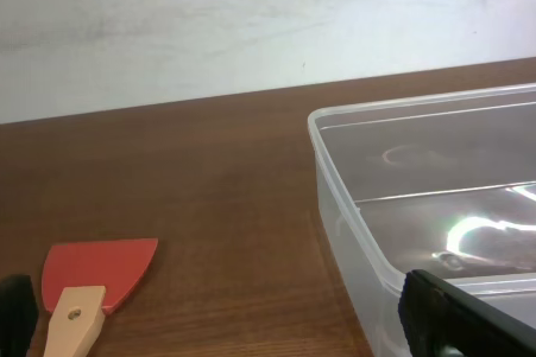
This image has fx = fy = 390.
**Question:** Which way should the screwed cream handle slide to get farther from the centre of the photo, left or right?
**Answer:** left

**Question:** If someone said the camera shows the screwed cream handle on the gripper's right, would you disagree or agree?
**Answer:** disagree

